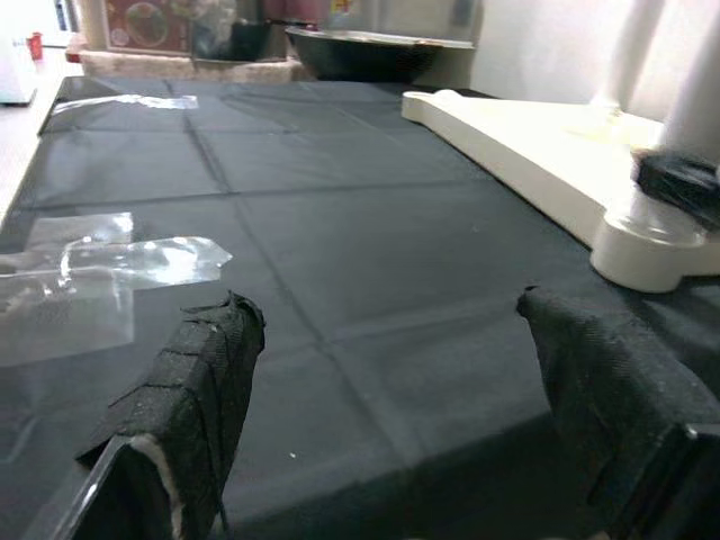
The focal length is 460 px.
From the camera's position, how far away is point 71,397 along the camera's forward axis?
0.174m

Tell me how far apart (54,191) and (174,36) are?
94.9cm

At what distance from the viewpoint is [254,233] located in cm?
31.5

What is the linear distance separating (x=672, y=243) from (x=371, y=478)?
23.4 centimetres

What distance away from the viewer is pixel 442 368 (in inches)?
8.46

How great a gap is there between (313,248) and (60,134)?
338 mm

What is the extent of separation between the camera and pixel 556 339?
9.0 centimetres

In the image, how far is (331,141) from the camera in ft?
1.786

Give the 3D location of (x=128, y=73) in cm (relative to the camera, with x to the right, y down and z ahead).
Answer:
(-55.6, -46.3, 106.9)

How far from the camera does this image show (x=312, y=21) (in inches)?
44.89

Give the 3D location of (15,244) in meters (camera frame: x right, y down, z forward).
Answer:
(-0.205, -0.015, 0.266)

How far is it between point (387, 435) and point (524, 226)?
25.9 centimetres

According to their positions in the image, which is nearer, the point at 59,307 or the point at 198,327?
the point at 198,327

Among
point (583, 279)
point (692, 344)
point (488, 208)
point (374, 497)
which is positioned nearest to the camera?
point (374, 497)

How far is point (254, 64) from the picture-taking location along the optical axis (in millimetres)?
1198

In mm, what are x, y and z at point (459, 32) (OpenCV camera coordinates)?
(210, -533, 1018)

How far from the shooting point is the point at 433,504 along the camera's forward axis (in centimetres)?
16.3

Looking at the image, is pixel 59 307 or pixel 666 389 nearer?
pixel 666 389

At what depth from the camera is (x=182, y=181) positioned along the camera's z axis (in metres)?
0.383

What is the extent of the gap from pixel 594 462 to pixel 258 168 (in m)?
0.405

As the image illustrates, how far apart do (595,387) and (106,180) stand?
394 millimetres

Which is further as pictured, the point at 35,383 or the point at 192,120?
the point at 192,120

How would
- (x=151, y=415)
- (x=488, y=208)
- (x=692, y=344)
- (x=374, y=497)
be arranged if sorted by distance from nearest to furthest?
(x=151, y=415), (x=374, y=497), (x=692, y=344), (x=488, y=208)
